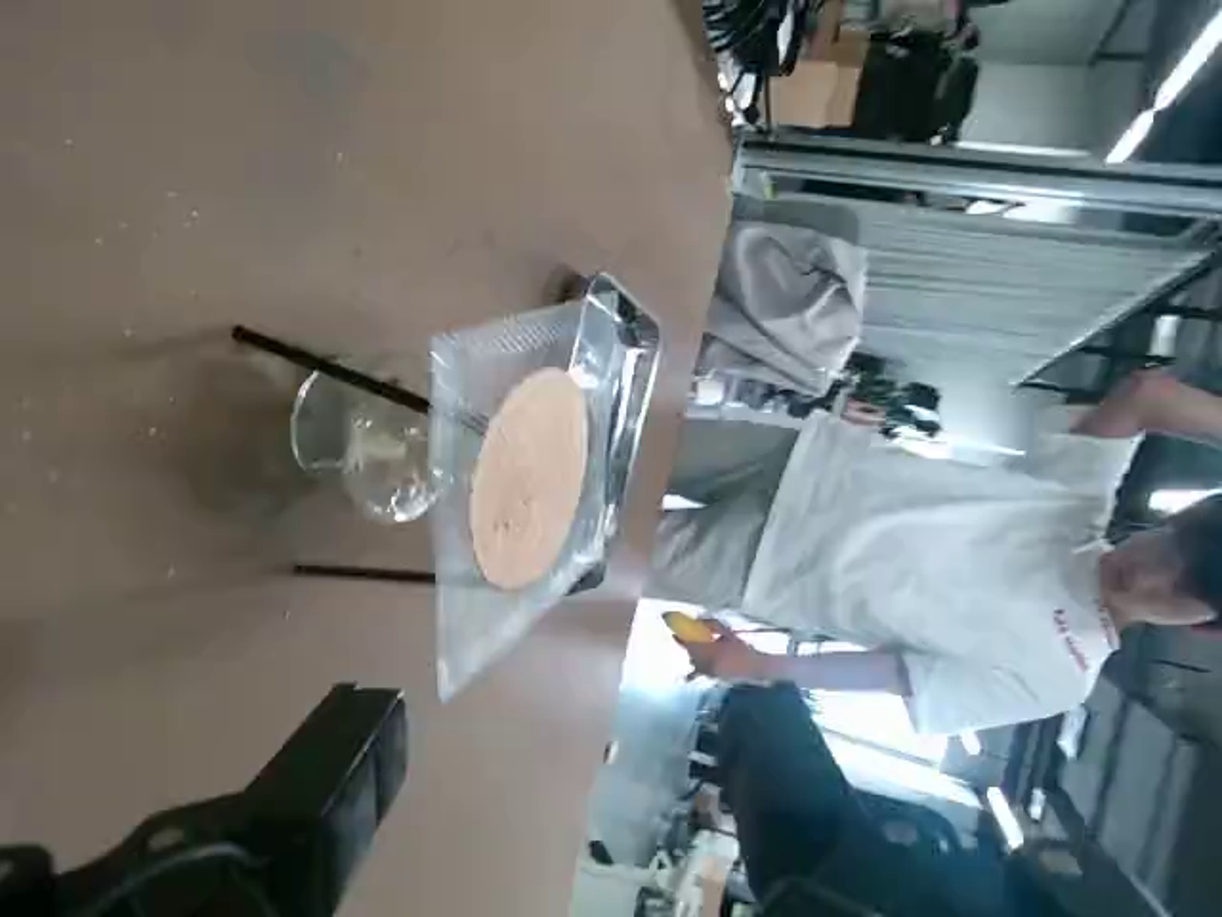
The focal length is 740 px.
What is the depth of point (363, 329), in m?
0.35
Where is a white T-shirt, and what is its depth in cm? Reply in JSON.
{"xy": [951, 564], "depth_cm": 124.9}
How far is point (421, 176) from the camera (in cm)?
37.0
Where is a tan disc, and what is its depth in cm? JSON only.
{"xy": [527, 478], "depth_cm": 26.6}
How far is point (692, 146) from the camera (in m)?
0.76
